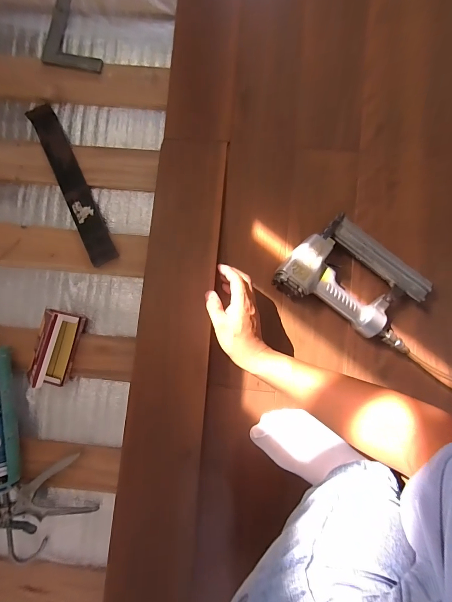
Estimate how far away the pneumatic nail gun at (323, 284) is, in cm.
52.3
